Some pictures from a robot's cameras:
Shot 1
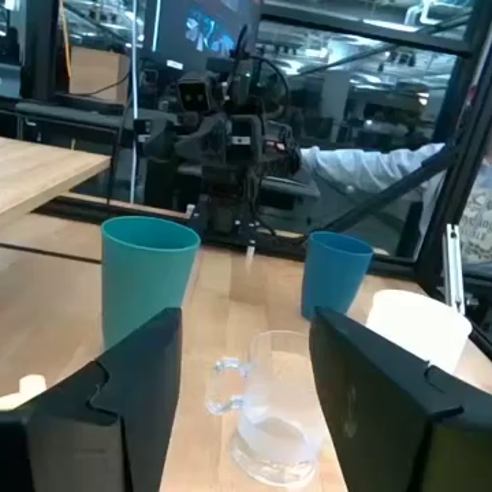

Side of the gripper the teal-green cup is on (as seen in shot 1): left
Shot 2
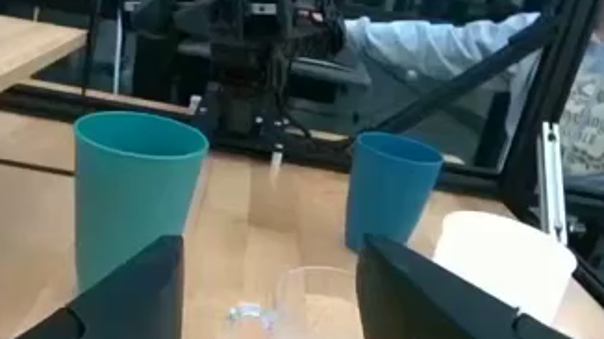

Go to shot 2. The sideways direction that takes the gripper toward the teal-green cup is left.
